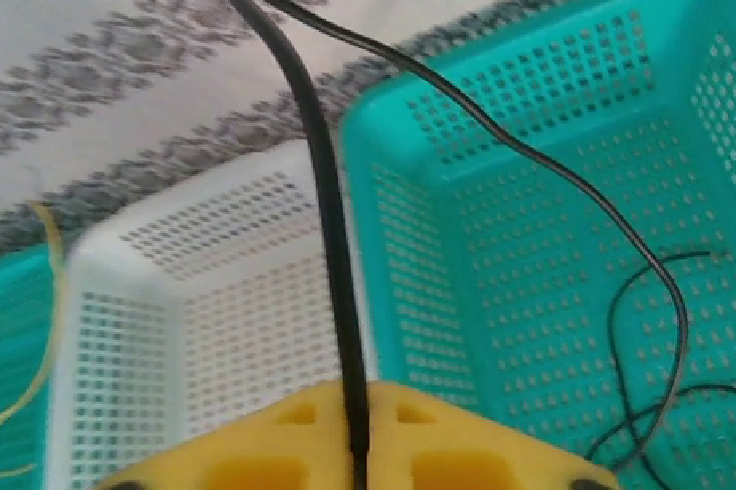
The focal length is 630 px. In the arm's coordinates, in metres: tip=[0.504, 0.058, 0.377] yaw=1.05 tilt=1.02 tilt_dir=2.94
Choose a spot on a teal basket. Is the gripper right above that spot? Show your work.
Teal basket: at (650, 83)
Going straight down, the gripper lands at: (624, 484)
Offset right in the picture ≈ 0.070 m
Offset up in the picture ≈ 0.259 m
Picture right, in the arm's axes = (cos(yaw), sin(yaw)) = (cos(1.05), sin(1.05)) = (0.498, 0.867)
Picture up, in the arm's axes = (-sin(yaw), cos(yaw)) = (-0.867, 0.498)
Move = offset right × picture right + offset up × picture up = 0.070 × (0.498, 0.867) + 0.259 × (-0.867, 0.498) = (-0.190, 0.190) m
Goal = tip + move = (0.504, 0.058) + (-0.190, 0.190) = (0.314, 0.248) m
Distance to move = √((-0.190)² + 0.190²) = 0.269 m
Lined up (within 0.02 m)? 0.269 ≥ 0.02, so no
